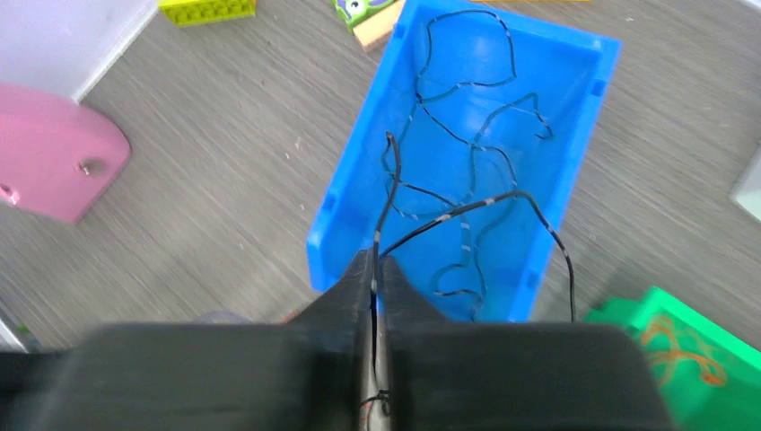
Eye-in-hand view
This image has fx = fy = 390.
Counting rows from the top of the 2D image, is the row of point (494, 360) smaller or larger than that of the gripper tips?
larger
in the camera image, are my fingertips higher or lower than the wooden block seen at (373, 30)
lower
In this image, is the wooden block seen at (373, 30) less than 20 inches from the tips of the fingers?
yes
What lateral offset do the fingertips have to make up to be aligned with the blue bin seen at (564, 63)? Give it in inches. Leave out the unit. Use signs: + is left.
-5.3
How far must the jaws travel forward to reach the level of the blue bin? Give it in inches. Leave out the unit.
7.2
